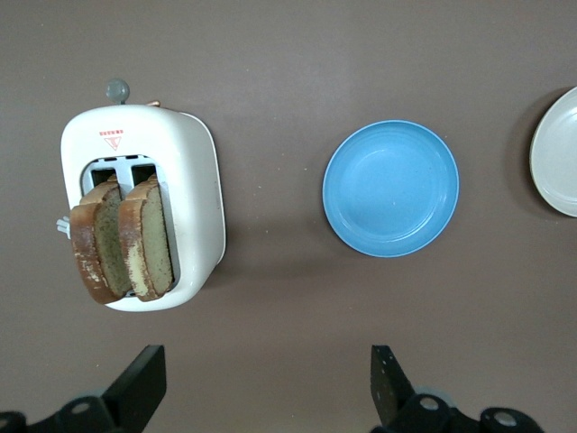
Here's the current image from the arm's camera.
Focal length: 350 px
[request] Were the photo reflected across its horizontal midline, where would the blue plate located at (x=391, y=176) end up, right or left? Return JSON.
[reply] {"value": "right"}
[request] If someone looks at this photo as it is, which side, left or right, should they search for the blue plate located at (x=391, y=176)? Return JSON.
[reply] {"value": "right"}
